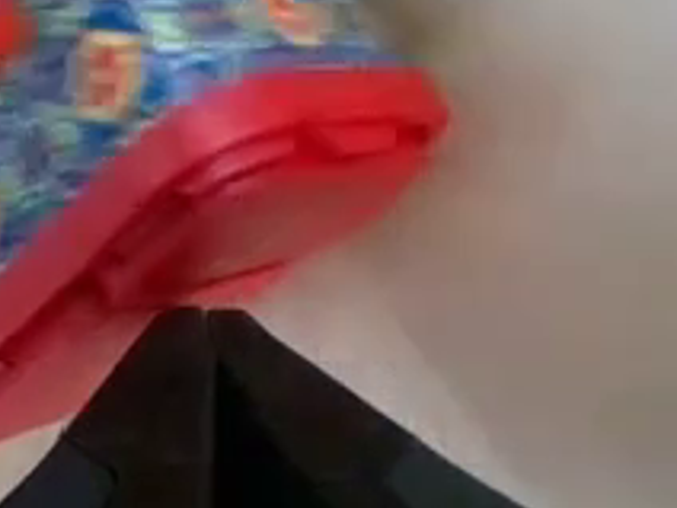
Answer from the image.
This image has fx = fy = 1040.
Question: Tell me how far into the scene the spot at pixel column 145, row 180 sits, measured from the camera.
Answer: 9.0 cm

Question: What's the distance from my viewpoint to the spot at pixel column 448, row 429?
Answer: 12.8 cm

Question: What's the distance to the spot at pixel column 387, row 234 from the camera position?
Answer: 12.7 cm

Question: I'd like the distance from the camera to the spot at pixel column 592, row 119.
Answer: 11.4 cm

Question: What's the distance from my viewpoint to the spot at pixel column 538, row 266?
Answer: 11.9 cm

